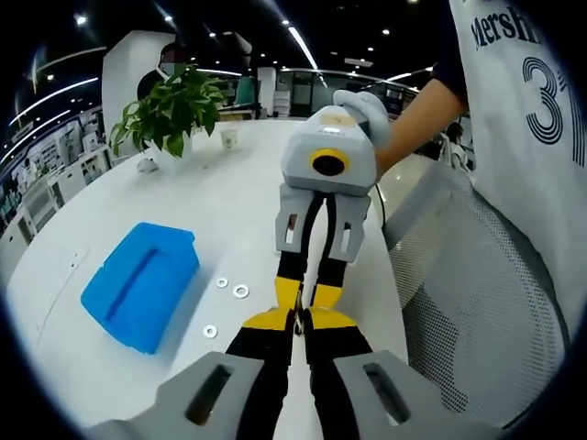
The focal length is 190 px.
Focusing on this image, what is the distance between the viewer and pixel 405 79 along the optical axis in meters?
4.056

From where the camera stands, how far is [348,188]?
0.154 metres

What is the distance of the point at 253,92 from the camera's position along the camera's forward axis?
1.418 meters

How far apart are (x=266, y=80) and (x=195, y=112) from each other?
6.211 m

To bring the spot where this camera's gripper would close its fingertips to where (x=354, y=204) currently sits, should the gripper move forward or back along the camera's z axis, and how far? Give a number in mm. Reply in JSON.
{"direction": "forward", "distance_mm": 49}

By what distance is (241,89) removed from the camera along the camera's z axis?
1357 mm

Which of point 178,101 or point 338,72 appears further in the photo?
point 338,72

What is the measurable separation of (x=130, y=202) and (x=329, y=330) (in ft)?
1.830

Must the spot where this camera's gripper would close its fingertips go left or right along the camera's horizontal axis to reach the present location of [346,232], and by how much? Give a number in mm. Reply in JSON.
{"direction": "right", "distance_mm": 38}

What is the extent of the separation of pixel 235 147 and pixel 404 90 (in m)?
6.295

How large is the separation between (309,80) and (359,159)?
250.77 inches

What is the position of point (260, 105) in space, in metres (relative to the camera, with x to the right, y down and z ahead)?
(-0.349, -1.080, 1.573)

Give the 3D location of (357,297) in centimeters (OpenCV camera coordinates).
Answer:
(7.5, 9.6, 21.9)

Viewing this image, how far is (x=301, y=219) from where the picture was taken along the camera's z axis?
0.168m

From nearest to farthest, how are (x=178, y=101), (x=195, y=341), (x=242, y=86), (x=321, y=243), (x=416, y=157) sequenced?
1. (x=195, y=341)
2. (x=321, y=243)
3. (x=178, y=101)
4. (x=242, y=86)
5. (x=416, y=157)

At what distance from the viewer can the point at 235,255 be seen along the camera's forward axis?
0.269 metres

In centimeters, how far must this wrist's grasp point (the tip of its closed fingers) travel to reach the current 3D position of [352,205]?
9.8

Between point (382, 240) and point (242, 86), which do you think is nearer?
point (382, 240)

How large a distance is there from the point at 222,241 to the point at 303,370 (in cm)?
22.1

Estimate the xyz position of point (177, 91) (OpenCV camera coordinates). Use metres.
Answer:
(-0.357, -0.386, 0.398)

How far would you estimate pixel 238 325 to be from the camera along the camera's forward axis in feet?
0.598

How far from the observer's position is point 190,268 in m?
0.222

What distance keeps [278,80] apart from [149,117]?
6.195m

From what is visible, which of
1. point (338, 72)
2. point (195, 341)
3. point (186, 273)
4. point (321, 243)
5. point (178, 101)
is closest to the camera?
point (195, 341)

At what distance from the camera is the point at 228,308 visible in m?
0.198

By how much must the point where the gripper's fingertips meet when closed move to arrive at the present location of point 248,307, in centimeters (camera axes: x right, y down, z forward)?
(-6.0, 4.2, 8.7)
